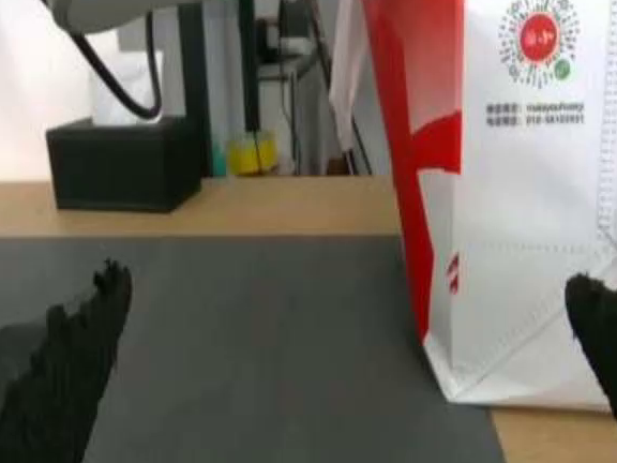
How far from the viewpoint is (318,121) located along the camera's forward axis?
294.6 cm

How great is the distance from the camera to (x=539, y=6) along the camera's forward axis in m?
0.333

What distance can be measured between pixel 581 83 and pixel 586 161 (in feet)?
0.121

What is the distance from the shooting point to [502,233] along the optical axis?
0.356 m

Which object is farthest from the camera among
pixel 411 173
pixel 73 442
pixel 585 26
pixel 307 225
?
pixel 307 225

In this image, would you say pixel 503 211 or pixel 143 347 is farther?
pixel 143 347

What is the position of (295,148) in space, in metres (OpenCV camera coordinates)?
(-0.056, -0.260, 2.246)

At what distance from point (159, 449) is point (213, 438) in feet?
0.130

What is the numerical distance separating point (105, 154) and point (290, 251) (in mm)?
330

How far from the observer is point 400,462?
0.351 meters

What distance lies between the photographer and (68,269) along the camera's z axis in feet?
2.057

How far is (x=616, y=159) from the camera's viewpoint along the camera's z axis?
1.092ft

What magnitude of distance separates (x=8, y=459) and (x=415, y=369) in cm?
38.8

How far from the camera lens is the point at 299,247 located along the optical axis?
65.8cm

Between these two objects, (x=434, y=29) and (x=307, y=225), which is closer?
(x=434, y=29)

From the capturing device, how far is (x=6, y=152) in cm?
99.8

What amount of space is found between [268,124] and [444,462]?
5.732 ft

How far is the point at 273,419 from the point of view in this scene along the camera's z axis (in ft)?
1.285

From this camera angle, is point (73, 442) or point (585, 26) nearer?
point (73, 442)

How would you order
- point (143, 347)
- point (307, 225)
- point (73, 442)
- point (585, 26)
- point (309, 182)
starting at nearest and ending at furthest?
point (73, 442)
point (585, 26)
point (143, 347)
point (307, 225)
point (309, 182)

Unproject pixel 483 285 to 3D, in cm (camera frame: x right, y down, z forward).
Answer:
(12.3, 2.9, 36.5)

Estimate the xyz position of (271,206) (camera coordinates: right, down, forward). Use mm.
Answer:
(-56, -27, 802)

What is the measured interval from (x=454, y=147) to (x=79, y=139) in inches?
24.50
